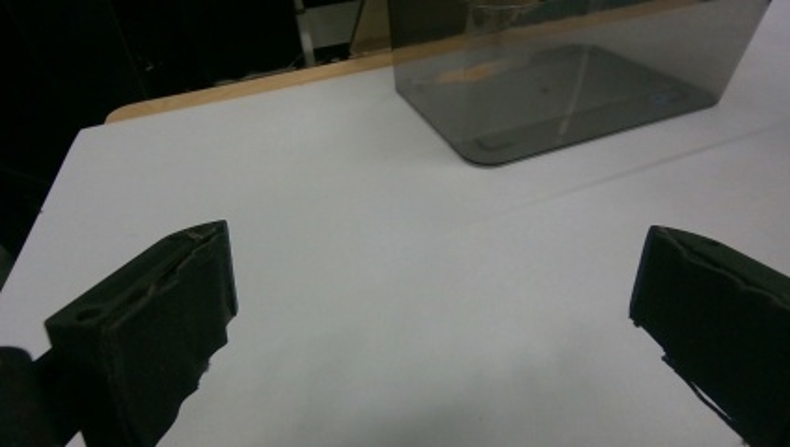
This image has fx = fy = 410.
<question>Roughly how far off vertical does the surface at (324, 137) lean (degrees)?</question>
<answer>90°</answer>
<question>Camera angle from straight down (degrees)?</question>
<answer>49°</answer>
